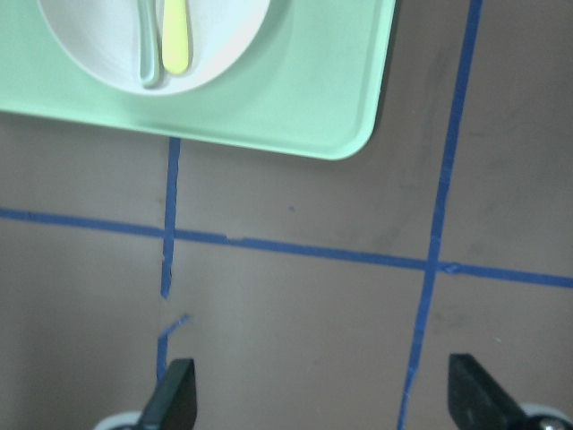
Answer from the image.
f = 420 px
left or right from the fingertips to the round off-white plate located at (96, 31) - left
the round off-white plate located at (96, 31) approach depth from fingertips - 21.1 centimetres
